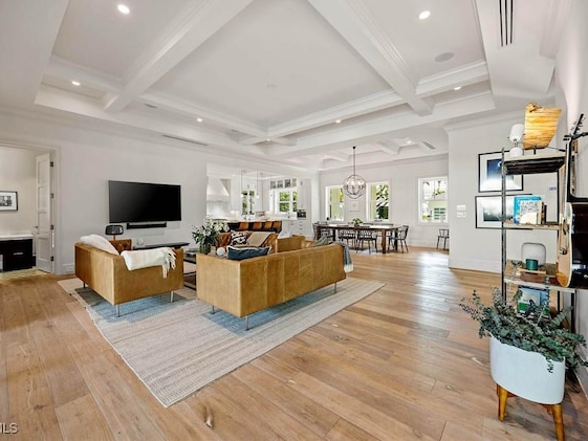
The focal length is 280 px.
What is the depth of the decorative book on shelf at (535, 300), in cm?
266.4
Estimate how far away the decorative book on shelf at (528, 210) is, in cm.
222.3
